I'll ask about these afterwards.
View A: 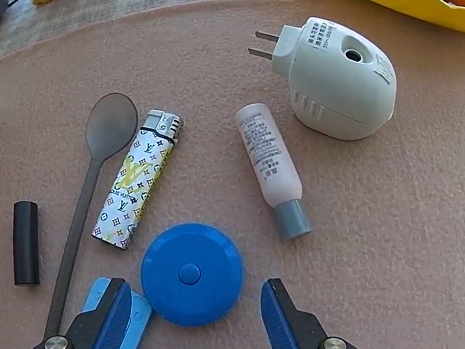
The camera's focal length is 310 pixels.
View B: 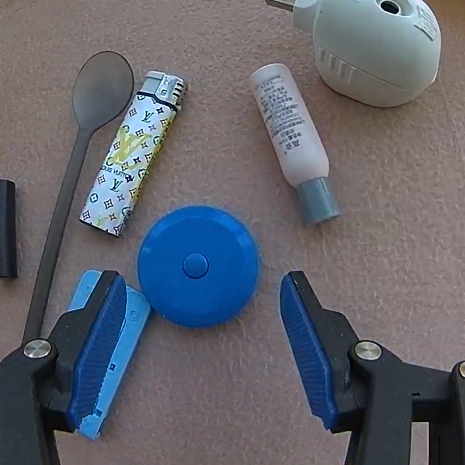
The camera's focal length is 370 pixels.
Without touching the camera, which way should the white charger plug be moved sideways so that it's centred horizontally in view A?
left
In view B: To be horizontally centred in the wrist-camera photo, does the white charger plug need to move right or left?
left
